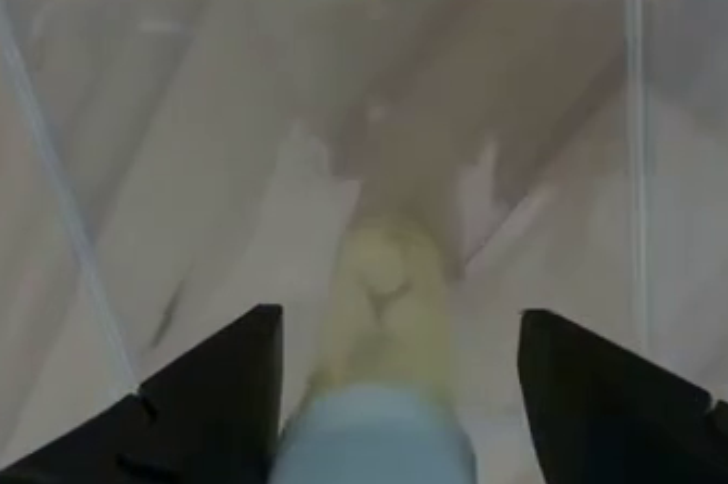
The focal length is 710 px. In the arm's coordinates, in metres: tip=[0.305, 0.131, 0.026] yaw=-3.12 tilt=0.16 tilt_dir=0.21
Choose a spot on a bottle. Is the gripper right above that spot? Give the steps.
Bottle: at (374, 448)
Going straight down, the gripper lands at: (415, 349)
Error right in the image ≈ -0.003 m
Error up in the image ≈ 0.002 m
Image right, in the arm's axes = (cos(yaw), sin(yaw)) = (cos(-3.12), sin(-3.12)) = (-1.000, -0.022)
Image up, in the arm's axes = (-sin(yaw), cos(yaw)) = (0.022, -1.000)
Move = error right * image right + error up * image up = -0.003 * (-1.000, -0.022) + 0.002 * (0.022, -1.000) = (0.003, -0.002) m
New position = tip + move = (0.305, 0.131) + (0.003, -0.002) = (0.308, 0.129) m
Distance to move = sqrt(0.003^2 + (-0.002)^2) = 0.004 m
Lined up (within 0.02 m)? 0.004 < 0.02, so yes
